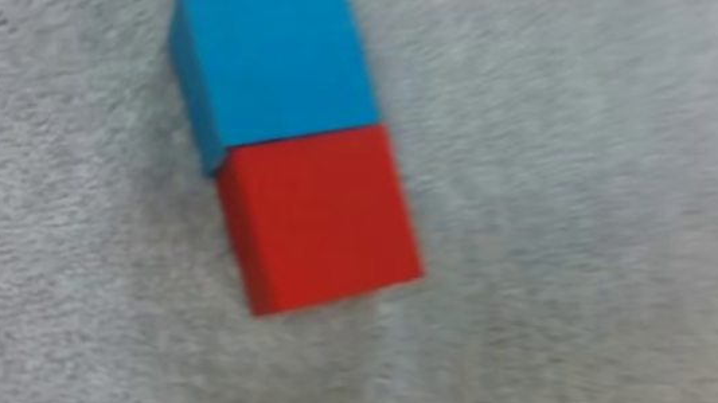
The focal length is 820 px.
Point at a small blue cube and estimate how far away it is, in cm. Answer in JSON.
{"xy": [266, 55], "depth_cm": 18.2}
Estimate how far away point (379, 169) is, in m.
0.19
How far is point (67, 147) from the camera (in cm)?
20.5
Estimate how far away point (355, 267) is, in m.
0.19
